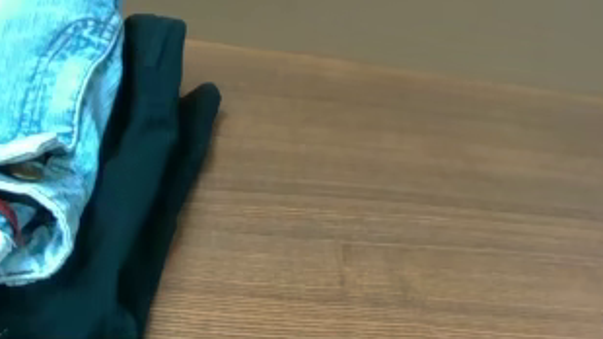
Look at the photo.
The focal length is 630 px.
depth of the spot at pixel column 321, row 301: 0.350 meters
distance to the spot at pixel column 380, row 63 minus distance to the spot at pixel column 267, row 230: 0.241 meters
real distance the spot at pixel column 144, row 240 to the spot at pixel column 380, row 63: 0.366 meters
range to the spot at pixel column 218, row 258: 0.363 meters
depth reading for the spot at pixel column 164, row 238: 0.357 meters
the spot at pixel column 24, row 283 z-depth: 0.289 meters
